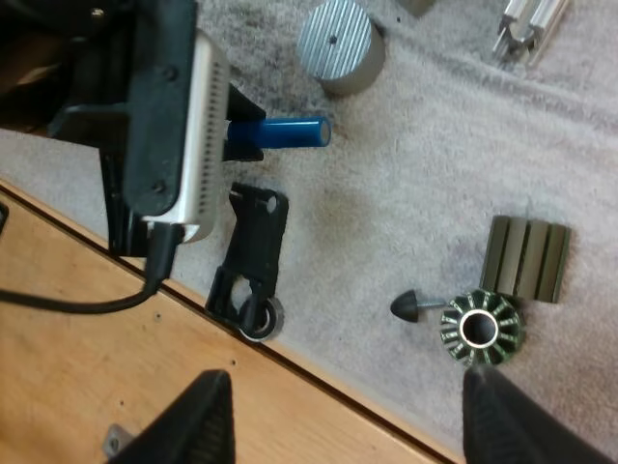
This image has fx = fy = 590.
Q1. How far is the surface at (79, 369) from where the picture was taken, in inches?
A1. Approximately 17.6 inches.

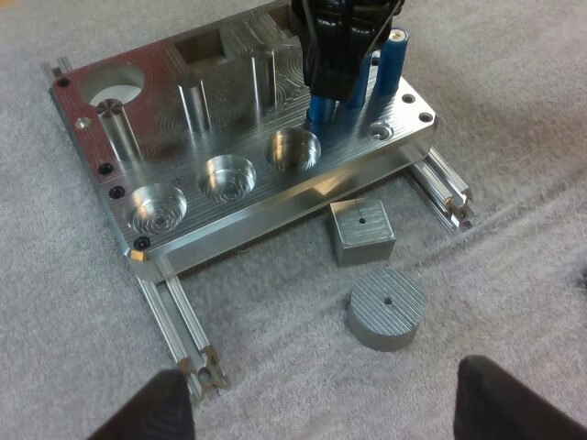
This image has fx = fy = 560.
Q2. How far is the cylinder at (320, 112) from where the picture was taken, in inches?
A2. Approximately 15.8 inches.

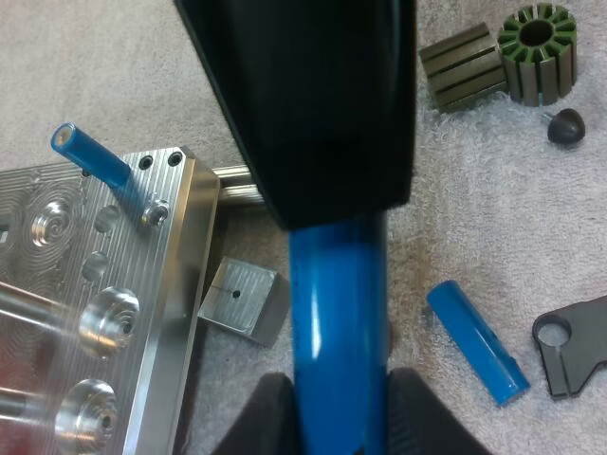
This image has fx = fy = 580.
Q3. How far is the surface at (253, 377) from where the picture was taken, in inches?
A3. Approximately 13.3 inches.

